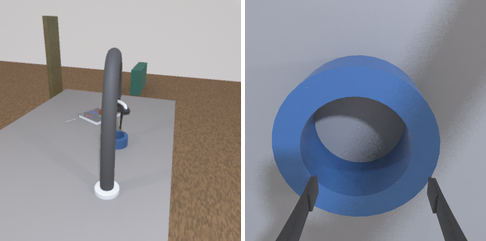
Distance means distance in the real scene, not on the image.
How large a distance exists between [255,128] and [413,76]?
0.141m

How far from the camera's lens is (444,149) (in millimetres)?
228

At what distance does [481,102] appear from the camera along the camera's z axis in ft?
0.692

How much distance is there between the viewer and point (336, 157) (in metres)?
0.230

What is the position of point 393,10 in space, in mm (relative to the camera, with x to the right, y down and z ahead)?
(20, -80, 187)

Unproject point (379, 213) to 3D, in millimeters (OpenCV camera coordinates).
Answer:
(11, 70, 195)

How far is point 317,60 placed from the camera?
20.2 cm

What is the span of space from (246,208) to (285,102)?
0.492 feet

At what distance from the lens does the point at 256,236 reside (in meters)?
0.270

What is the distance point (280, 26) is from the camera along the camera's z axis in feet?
0.635

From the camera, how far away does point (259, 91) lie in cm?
21.3

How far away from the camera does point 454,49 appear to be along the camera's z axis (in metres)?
0.196

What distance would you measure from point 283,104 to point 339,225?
0.154 m

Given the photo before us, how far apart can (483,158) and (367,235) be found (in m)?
0.138

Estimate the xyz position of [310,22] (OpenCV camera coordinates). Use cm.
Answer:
(-4.0, -7.2, 19.2)

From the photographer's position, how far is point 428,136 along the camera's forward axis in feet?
0.560
